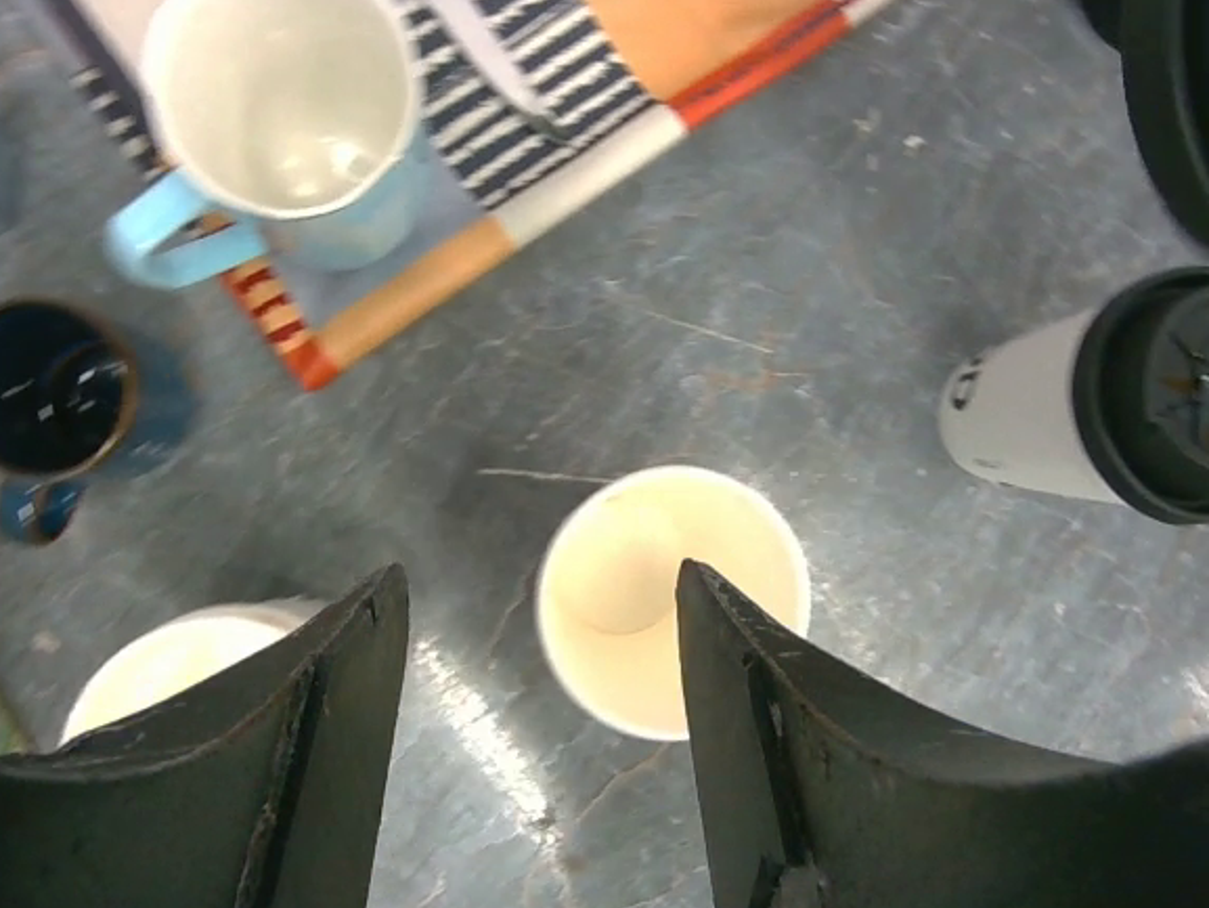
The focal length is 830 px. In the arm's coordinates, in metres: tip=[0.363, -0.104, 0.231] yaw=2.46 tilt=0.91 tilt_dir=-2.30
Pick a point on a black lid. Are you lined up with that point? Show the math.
Black lid: at (1140, 370)
Where the gripper would land, going straight down: (518, 531)
Offset right in the picture ≈ 0.199 m
Offset up in the picture ≈ 0.056 m
Picture right, in the arm's axes = (cos(yaw), sin(yaw)) = (cos(2.46), sin(2.46)) = (-0.777, 0.630)
Picture up, in the arm's axes = (-sin(yaw), cos(yaw)) = (-0.630, -0.777)
Move = offset right × picture right + offset up × picture up = 0.199 × (-0.777, 0.630) + 0.056 × (-0.630, -0.777) = (-0.190, 0.082) m
New position = tip + move = (0.363, -0.104) + (-0.190, 0.082) = (0.173, -0.022) m
Distance to move = √((-0.190)² + 0.082²) = 0.207 m
Lined up (within 0.02 m)? 0.207 ≥ 0.02, so no
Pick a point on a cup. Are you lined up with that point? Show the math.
Cup: at (279, 74)
Where the gripper would land, going straight down: (518, 531)
Offset right in the picture ≈ -0.085 m
Offset up in the picture ≈ 0.165 m
Picture right, in the arm's axes = (cos(yaw), sin(yaw)) = (cos(2.46), sin(2.46)) = (-0.777, 0.630)
Picture up, in the arm's axes = (-sin(yaw), cos(yaw)) = (-0.630, -0.777)
Move = offset right × picture right + offset up × picture up = -0.085 × (-0.777, 0.630) + 0.165 × (-0.630, -0.777) = (-0.038, -0.182) m
New position = tip + move = (0.363, -0.104) + (-0.038, -0.182) = (0.325, -0.286) m
Distance to move = √((-0.038)² + (-0.182)²) = 0.186 m
Lined up (within 0.02 m)? 0.186 ≥ 0.02, so no
